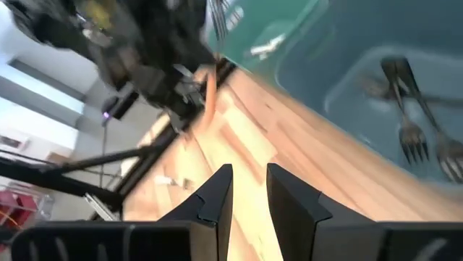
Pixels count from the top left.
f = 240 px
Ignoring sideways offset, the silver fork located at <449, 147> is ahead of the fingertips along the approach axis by 138 mm.
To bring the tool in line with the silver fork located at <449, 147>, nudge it right.
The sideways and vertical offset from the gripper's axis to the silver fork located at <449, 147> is 231 mm to the right and 50 mm down.
